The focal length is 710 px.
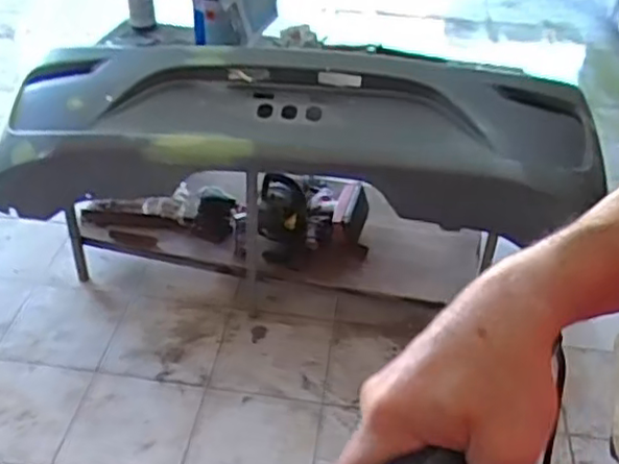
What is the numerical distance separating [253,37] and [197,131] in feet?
1.782

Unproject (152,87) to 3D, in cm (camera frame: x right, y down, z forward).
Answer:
(-36.7, -34.0, 164.4)

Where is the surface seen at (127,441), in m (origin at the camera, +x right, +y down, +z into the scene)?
(-0.414, 0.478, 1.597)

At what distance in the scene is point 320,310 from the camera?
77.21 inches

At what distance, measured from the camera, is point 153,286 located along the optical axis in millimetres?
2026

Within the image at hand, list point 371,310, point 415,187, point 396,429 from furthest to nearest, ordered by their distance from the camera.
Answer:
point 371,310, point 415,187, point 396,429

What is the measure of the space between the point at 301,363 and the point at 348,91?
709 mm

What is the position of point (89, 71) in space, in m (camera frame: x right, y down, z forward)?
(-0.523, -0.382, 1.663)

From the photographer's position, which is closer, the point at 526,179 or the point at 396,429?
the point at 396,429

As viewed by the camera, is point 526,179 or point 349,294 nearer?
point 526,179

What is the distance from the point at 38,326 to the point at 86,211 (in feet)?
1.139

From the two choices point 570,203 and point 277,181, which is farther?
point 277,181

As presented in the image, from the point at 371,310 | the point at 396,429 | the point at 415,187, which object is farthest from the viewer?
the point at 371,310

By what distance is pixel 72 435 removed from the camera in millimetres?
1627

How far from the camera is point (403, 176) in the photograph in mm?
1542

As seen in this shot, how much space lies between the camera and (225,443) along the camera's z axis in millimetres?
1637

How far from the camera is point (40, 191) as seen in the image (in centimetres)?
173.3

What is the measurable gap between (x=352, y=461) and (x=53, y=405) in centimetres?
151.7

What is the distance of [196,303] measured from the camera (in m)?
2.041

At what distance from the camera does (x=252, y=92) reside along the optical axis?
5.420ft

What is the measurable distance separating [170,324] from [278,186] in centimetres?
49.2

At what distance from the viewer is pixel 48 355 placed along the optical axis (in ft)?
6.028

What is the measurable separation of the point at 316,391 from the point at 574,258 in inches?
59.65
